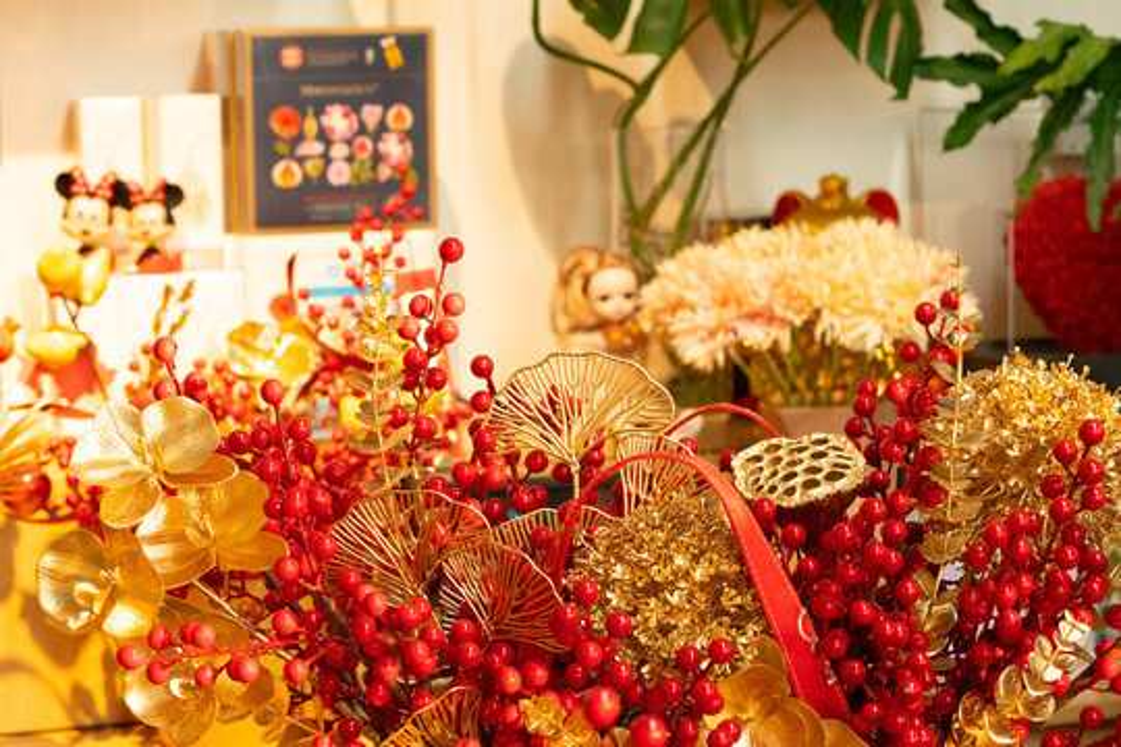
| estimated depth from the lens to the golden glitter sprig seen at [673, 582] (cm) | 153.9 |
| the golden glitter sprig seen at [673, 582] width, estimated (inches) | 5.4 |
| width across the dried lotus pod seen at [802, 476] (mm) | 92 |
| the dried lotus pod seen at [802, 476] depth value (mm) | 1575 |
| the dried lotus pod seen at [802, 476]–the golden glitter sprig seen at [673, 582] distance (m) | 0.123 |
